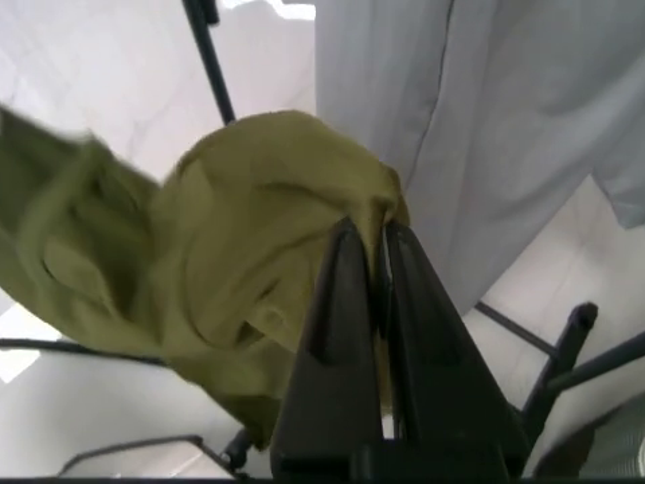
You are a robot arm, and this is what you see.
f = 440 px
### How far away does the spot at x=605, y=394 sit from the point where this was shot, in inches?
29.9 in

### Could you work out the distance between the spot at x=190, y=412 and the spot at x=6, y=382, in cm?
37.0 cm

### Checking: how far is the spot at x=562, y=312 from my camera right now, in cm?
85.4 cm

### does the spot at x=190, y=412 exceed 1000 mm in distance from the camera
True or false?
false

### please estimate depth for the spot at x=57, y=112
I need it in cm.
126.4 cm

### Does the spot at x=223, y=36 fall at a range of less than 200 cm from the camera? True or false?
true

